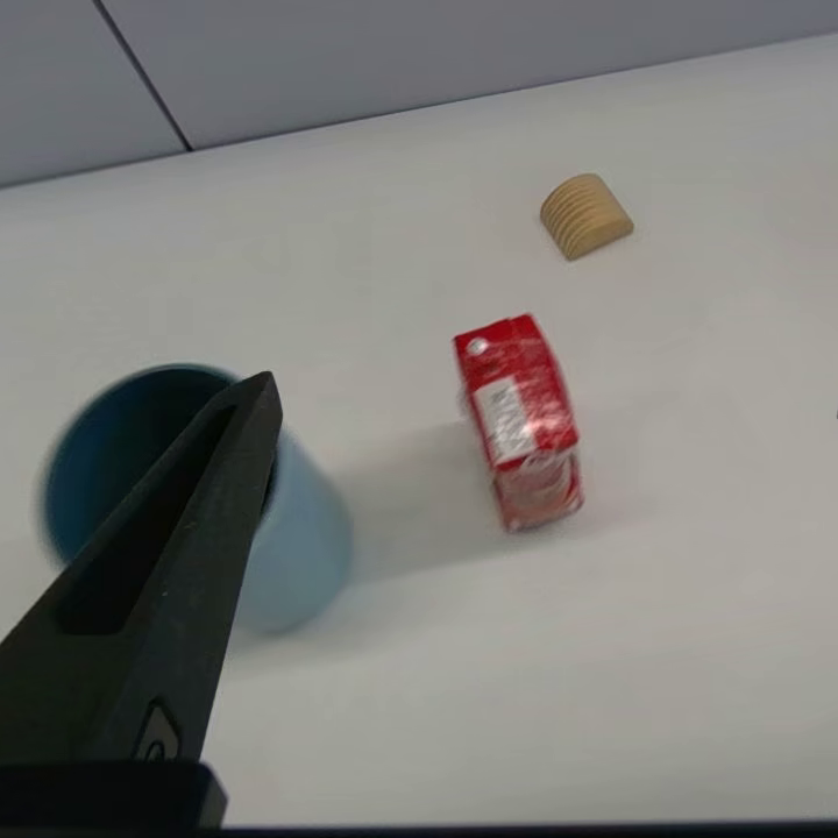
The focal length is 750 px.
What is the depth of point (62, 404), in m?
0.342
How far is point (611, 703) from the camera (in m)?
0.286
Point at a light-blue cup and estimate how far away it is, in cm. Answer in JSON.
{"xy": [137, 414], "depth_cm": 23.5}
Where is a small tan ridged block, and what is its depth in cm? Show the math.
Position in the image: (582, 217)
Edge pixels: (551, 236), (614, 196)
Apparent size = sqrt((614 - 551)**2 + (236 - 196)**2) = 75 px
Physical size ~ 3.5 cm
Distance from the camera = focal length * physical size / apparent size = 750 * 3.5 / 75 = 35.0 cm
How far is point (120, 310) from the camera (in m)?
0.361
